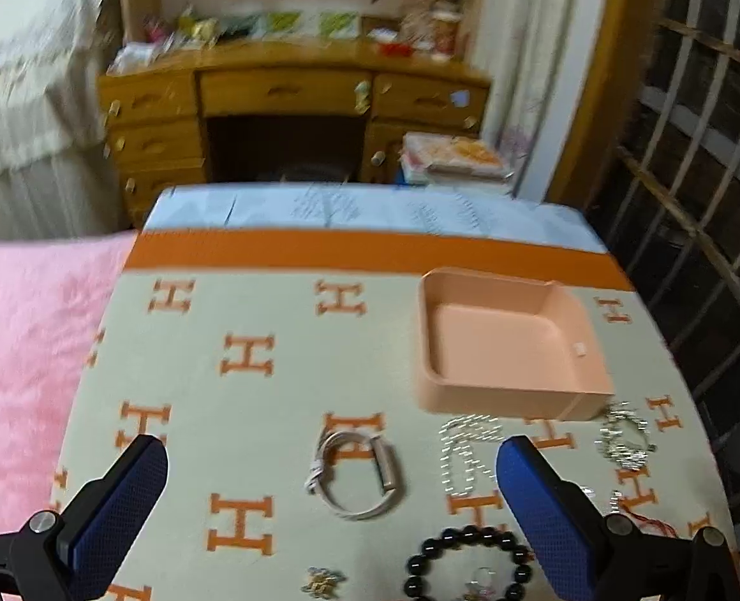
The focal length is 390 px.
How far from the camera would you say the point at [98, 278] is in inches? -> roughly 20.9 inches
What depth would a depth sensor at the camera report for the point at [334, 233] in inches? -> roughly 18.1 inches
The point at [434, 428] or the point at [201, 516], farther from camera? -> the point at [434, 428]
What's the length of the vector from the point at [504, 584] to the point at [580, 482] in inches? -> roughly 4.5 inches
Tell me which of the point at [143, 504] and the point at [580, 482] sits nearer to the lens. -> the point at [143, 504]
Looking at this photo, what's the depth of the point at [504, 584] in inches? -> roughly 8.5 inches
